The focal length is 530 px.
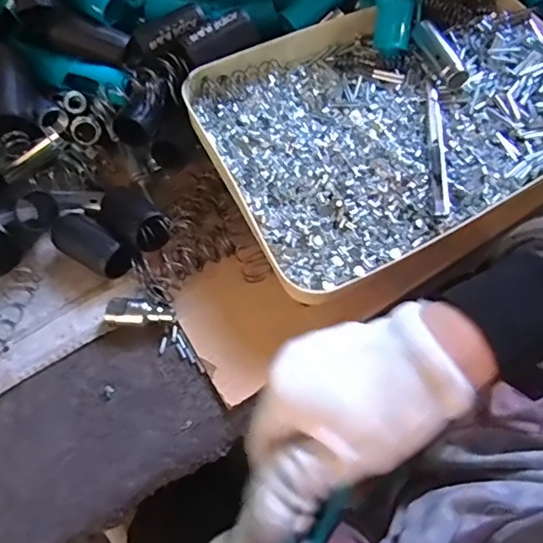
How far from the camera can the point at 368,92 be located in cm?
45.2

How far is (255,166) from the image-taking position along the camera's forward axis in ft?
1.330

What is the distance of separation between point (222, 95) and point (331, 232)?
0.164 metres

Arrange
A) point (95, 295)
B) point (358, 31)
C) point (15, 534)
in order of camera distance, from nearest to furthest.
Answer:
1. point (15, 534)
2. point (95, 295)
3. point (358, 31)

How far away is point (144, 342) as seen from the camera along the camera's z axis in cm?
41.4

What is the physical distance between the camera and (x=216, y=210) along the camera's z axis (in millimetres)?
451

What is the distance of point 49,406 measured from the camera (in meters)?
0.397

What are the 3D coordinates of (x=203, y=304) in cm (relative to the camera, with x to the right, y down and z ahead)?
(-5.2, 2.4, 41.9)

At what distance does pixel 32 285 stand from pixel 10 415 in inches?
4.09

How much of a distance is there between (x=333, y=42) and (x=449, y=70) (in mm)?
119

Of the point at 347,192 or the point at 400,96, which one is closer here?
the point at 347,192

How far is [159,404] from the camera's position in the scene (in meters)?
0.390

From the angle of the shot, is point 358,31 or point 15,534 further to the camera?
point 358,31

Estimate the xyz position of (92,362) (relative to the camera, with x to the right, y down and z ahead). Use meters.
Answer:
(-0.132, 0.067, 0.410)

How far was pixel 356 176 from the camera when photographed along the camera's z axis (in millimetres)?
388

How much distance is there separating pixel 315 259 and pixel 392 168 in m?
0.093

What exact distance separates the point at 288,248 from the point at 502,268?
14.8 cm

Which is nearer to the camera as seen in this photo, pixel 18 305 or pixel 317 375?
pixel 317 375

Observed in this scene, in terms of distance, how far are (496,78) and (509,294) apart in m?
0.256

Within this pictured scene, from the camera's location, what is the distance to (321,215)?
381 millimetres

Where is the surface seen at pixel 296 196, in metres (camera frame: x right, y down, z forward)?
(0.019, -0.055, 0.388)

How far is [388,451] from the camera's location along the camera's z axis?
245 mm

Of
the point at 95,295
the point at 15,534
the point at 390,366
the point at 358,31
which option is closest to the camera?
the point at 390,366
